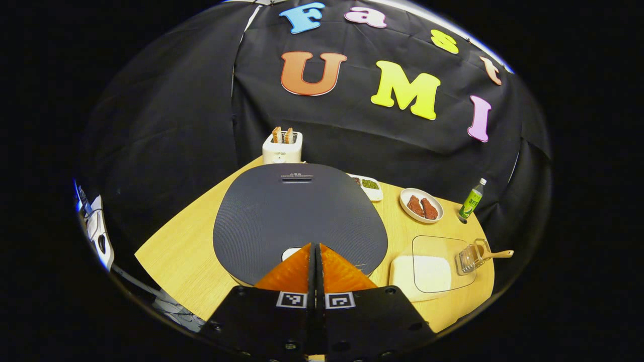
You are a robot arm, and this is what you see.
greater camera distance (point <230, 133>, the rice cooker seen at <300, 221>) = point <230, 133>
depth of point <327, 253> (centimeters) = 12.8
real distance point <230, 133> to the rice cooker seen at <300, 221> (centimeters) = 83.5
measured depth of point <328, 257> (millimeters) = 122
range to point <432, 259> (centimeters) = 31.7
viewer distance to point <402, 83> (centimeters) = 52.6
